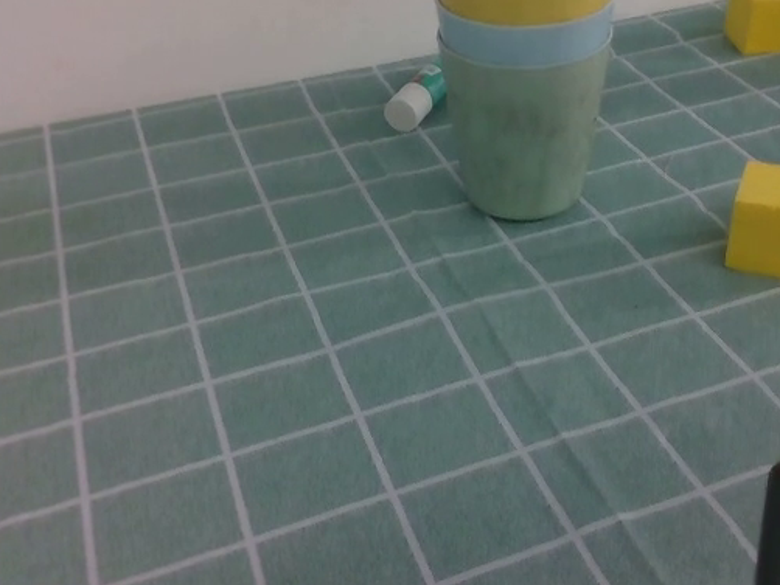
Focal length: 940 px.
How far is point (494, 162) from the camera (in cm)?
43.0
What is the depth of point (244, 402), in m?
0.360
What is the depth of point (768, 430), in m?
0.341
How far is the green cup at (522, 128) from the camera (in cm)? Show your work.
Actual size ~ 6.4 cm
Edge pixels: (455, 129), (595, 128)
Size in pixels = sqrt((595 - 455)**2 + (129 - 128)**2) = 140 px
Distance from the camera = focal length * actual size / size in pixels = 940 * 6.4 / 140 = 43.0 cm
